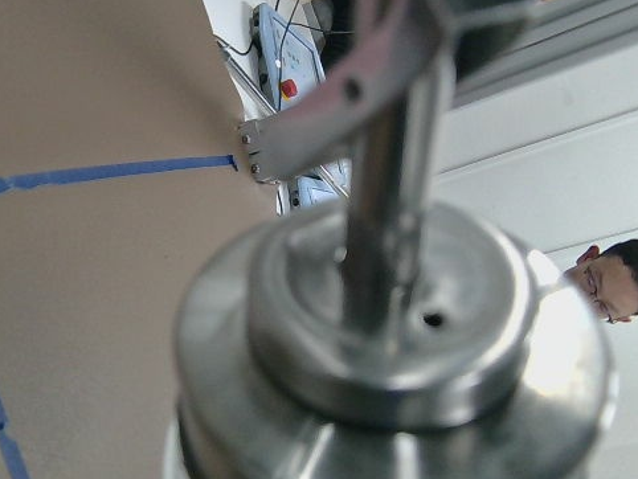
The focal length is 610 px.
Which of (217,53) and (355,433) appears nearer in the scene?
(355,433)

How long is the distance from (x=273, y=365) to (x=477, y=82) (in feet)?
1.65

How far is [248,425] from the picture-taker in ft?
0.34

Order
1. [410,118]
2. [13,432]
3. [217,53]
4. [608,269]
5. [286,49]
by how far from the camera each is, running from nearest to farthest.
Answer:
[410,118] < [13,432] < [217,53] < [286,49] < [608,269]

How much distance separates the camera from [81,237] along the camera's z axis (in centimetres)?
40.5

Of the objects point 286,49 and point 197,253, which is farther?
point 286,49

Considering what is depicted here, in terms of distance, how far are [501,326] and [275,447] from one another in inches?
1.74

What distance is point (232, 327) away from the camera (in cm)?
11.5

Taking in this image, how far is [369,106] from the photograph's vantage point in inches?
3.83

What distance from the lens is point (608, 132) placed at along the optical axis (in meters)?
2.28

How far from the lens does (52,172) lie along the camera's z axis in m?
0.40

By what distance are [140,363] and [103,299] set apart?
5.3 centimetres

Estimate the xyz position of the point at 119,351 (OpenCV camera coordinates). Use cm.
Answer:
(-13.4, 7.5, 40.7)

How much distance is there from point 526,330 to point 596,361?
0.02m

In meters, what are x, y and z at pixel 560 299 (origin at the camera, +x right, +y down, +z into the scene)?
(0.048, 0.012, 0.123)

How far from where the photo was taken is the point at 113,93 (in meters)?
0.48

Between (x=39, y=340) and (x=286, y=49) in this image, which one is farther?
(x=286, y=49)

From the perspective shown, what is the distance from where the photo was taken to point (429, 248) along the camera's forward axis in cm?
12.2

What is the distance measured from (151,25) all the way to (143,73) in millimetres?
65

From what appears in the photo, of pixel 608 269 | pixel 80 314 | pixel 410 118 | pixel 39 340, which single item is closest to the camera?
pixel 410 118

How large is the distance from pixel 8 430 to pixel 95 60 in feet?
0.94

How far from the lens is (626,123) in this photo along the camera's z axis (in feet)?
7.38

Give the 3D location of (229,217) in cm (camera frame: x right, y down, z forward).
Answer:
(-8.7, -2.1, 59.1)
